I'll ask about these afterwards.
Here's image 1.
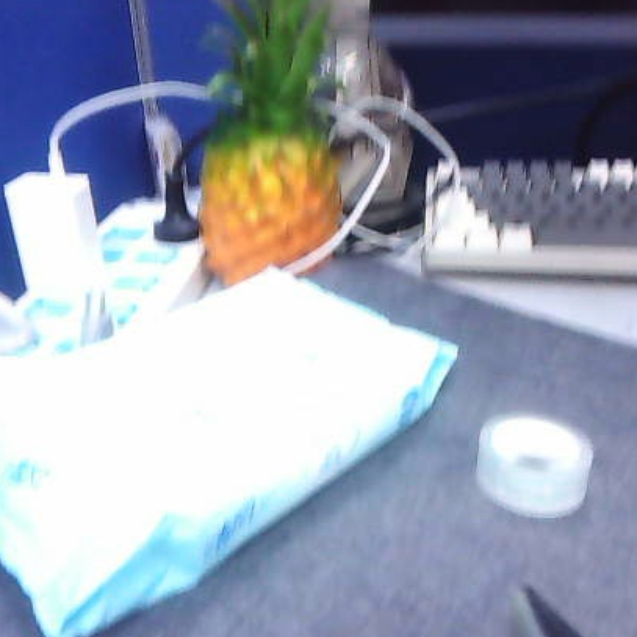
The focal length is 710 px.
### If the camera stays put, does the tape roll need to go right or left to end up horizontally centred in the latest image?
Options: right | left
left

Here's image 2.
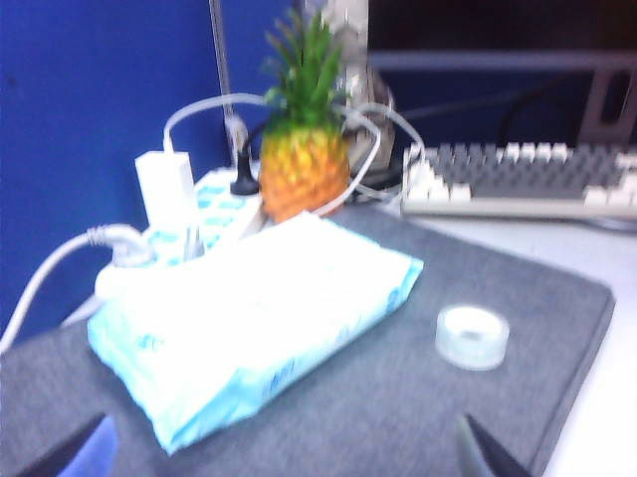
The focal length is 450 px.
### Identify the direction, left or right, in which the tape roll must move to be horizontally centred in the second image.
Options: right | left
left

